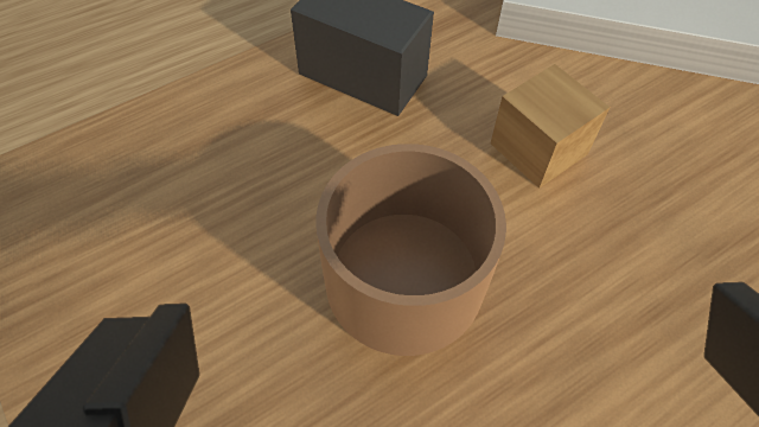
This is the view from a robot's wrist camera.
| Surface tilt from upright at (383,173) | 0° |
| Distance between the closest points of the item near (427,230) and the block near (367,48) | 4.4 cm |
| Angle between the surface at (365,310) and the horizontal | 90° |
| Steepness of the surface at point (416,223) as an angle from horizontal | 0° |
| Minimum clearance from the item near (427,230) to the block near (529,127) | 3.6 cm |
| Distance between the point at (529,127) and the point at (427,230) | 4.9 cm |
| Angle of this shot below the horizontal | 58° |
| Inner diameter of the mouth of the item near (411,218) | 4.7 cm |
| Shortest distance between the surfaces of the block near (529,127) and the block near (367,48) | 3.6 cm |
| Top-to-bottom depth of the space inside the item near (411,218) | 3.5 cm |
